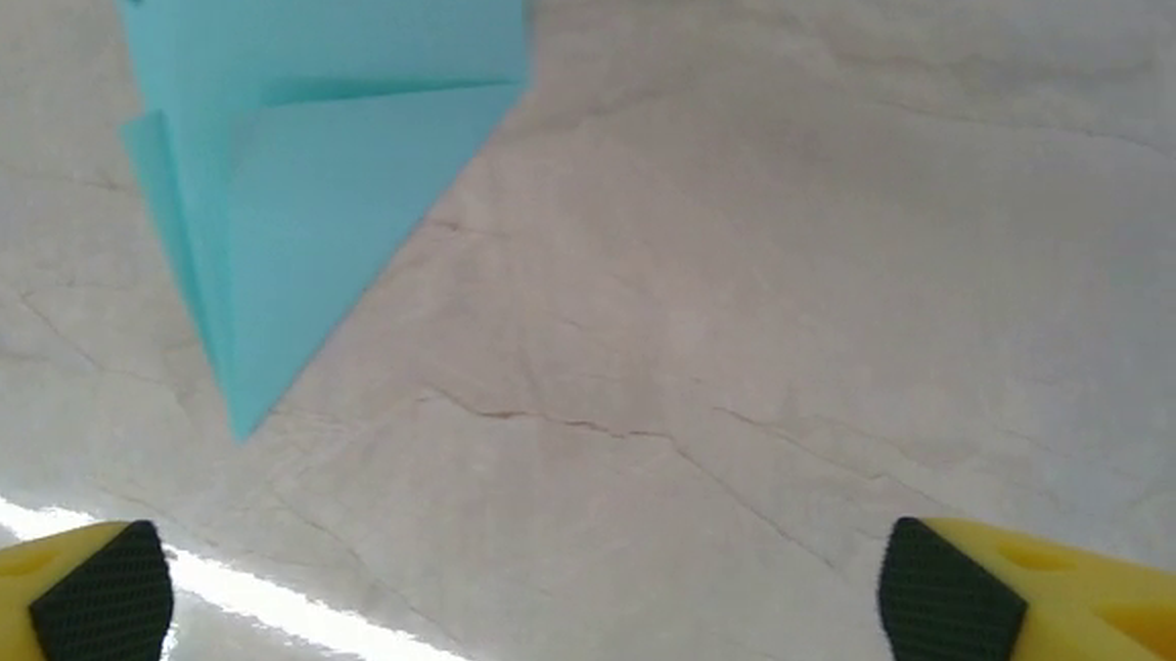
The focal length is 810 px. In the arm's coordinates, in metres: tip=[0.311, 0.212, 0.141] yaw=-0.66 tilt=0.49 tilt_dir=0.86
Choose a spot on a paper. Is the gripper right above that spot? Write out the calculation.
Paper: at (318, 31)
Spot straight below the gripper: (509, 399)
Error right in the image: about -0.051 m
Error up in the image: about 0.101 m
Image right, in the arm's axes = (cos(yaw), sin(yaw)) = (cos(-0.66), sin(-0.66)) = (0.790, -0.613)
Image up, in the arm's axes = (-sin(yaw), cos(yaw)) = (0.613, 0.790)
Move = error right * image right + error up * image up = -0.051 * (0.790, -0.613) + 0.101 * (0.613, 0.790) = (0.022, 0.111) m
Goal = tip + move = (0.311, 0.212) + (0.022, 0.111) = (0.333, 0.323) m
Length of the move = sqrt(0.022^2 + 0.111^2) = 0.113 m
Lined up (within 0.02 m)? 0.113 >= 0.02, so no
